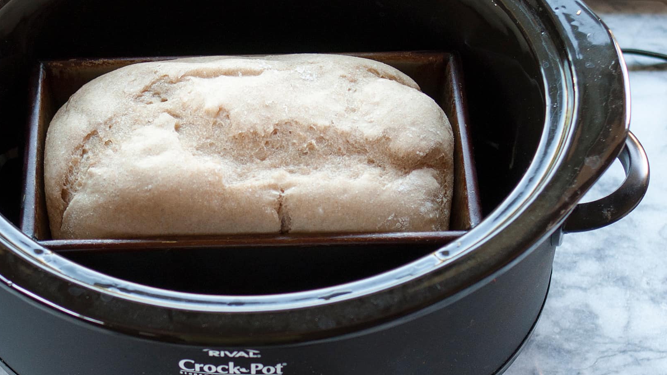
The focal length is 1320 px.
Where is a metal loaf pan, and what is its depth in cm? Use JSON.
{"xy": [83, 71], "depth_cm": 81.2}
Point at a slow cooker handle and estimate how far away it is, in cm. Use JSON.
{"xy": [618, 196], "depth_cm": 69.6}
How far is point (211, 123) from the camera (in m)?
0.76
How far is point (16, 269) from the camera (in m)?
0.63
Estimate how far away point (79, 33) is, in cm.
83.1
